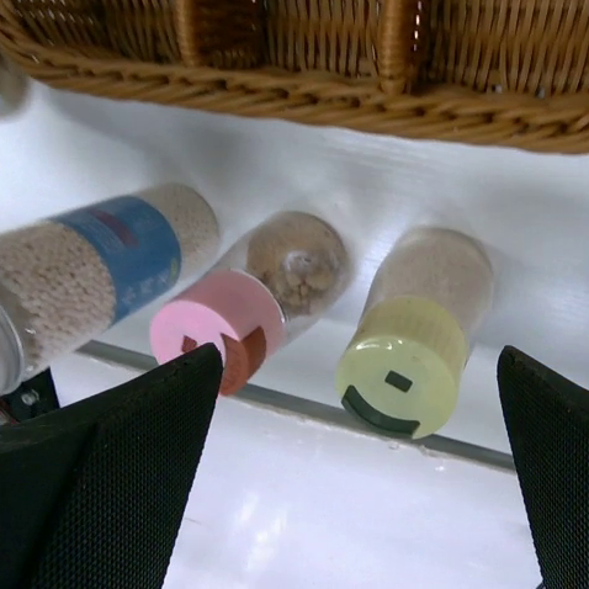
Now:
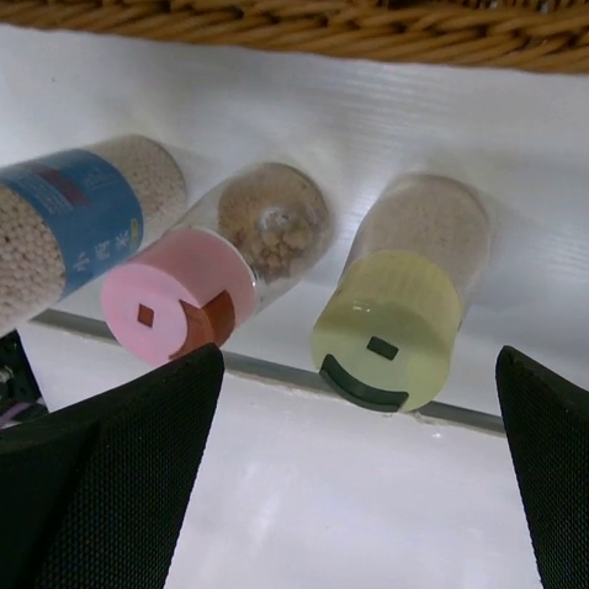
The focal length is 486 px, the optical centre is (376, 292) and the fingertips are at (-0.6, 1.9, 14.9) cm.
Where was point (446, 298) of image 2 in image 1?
[454, 339]
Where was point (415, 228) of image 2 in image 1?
[426, 275]
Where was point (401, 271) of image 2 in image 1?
[415, 314]
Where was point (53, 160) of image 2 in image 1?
[110, 206]
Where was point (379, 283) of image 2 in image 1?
[396, 324]
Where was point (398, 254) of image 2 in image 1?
[412, 298]
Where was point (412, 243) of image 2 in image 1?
[423, 288]
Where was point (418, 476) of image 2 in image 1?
[421, 508]
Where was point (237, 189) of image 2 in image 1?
[266, 234]
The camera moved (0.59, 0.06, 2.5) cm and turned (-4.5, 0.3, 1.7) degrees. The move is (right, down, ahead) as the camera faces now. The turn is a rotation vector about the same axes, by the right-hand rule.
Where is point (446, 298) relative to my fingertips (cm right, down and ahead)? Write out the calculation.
In image 1: (454, 339)
Lens distortion: small
Without the rotation = (454, 339) rotated by (4.5, -0.3, -1.7) degrees = (452, 298)
Disparity in x = 452 - 446 = 6 px, too small to triangulate
Depth by eye ≈ 16.1 cm
Right of the camera = (x - centre x) × depth / focal length = (446 - 376) × 16.1 / 486 = 2.3 cm
Down from the camera = (y - centre y) × depth / focal length = (298 - 292) × 16.1 / 486 = 0.2 cm
From the fingertips = (right, down, depth) - fingertips = (2.3, 0.2, 16.1) - (-0.6, 1.9, 14.9) = (2.9, -1.7, 1.2) cm
Is that point where the fingertips would close? no
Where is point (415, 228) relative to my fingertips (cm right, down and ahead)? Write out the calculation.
In image 1: (426, 275)
Lens distortion: small
Without the rotation = (426, 275) rotated by (4.5, -0.3, -1.7) degrees = (423, 235)
Disparity in x = 423 - 415 = 8 px, too small to triangulate
Depth by eye ≈ 19.0 cm
Right of the camera = (x - centre x) × depth / focal length = (415 - 376) × 19.0 / 486 = 1.5 cm
Down from the camera = (y - centre y) × depth / focal length = (228 - 292) × 19.0 / 486 = -2.5 cm
From the fingertips = (right, down, depth) - fingertips = (1.5, -2.5, 19.0) - (-0.6, 1.9, 14.9) = (2.1, -4.4, 4.1) cm
Is that point where the fingertips would close? no
